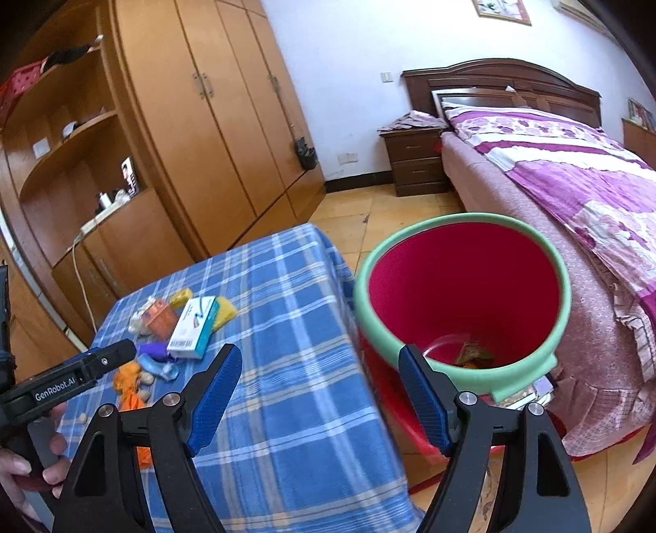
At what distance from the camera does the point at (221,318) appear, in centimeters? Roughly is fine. Roughly 32 centimeters.
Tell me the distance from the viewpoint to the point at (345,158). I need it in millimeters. Roughly 2070 millimeters.
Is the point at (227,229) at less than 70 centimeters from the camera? No.
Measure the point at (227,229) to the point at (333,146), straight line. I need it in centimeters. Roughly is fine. Roughly 146 centimeters.
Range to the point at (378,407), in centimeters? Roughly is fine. Roughly 19 centimeters.
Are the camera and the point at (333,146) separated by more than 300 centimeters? No.
